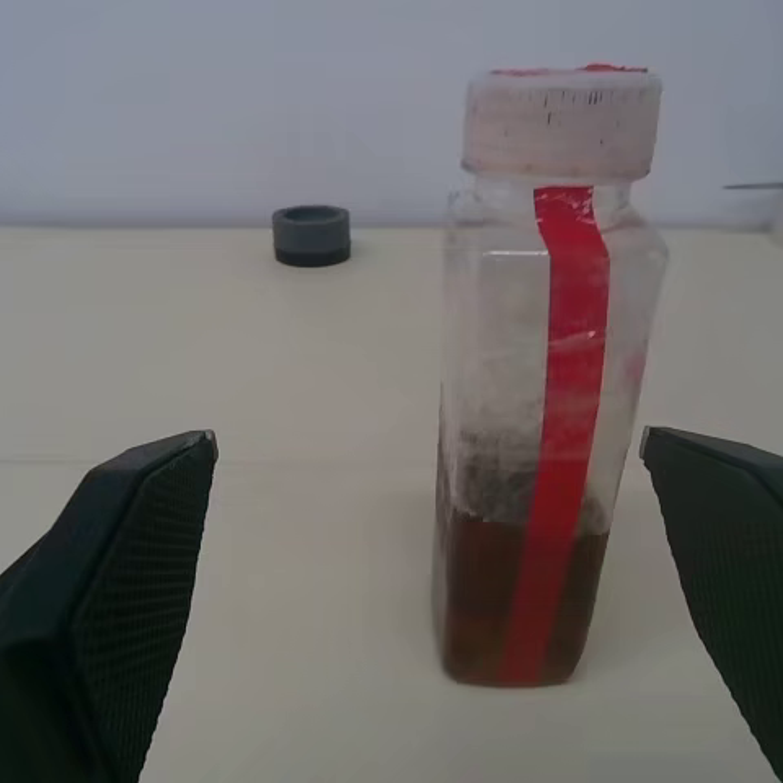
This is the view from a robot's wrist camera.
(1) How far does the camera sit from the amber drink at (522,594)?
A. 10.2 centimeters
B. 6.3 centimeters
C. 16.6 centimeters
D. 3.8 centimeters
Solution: C
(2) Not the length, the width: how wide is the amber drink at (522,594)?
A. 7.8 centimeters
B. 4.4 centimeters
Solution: B
